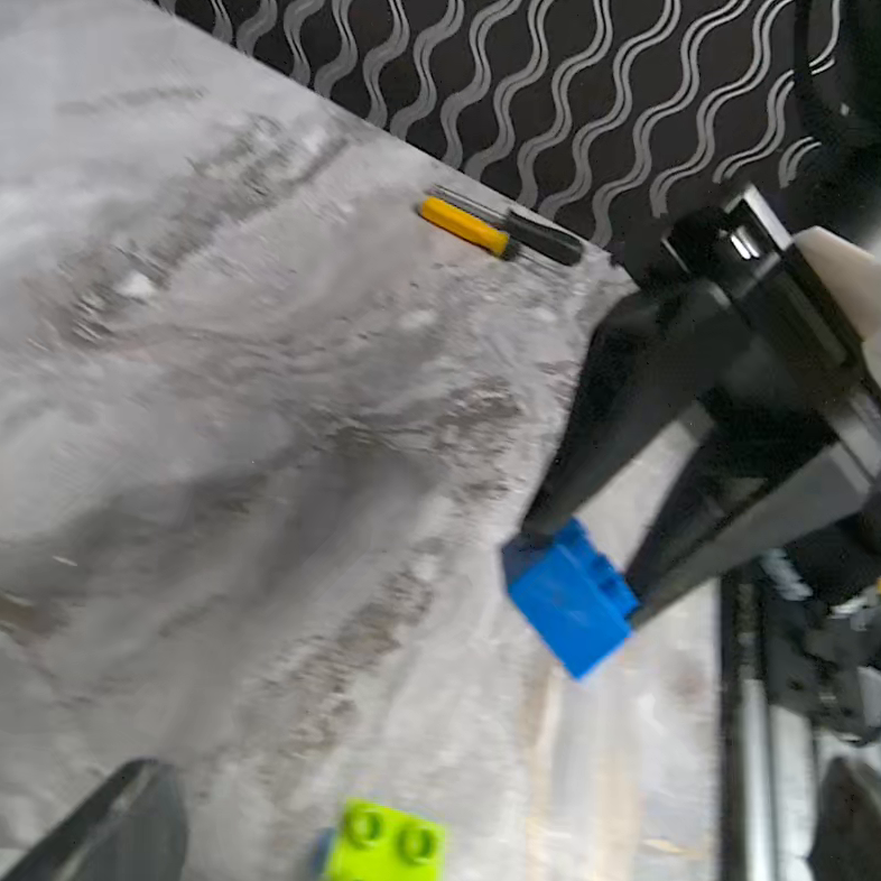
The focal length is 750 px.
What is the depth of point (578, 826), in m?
0.35
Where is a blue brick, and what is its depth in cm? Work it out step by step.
Location: (572, 593)
Opposite edges: (531, 544), (616, 649)
Span in pixels = sqrt((616 - 531)^2 + (649 - 544)^2) = 135 px
Physical span: about 3.6 cm
Distance = focal length * physical span / span in pixels = 750 * 3.6 / 135 = 20.0 cm
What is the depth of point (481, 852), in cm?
32.5
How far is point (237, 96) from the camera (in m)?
0.63
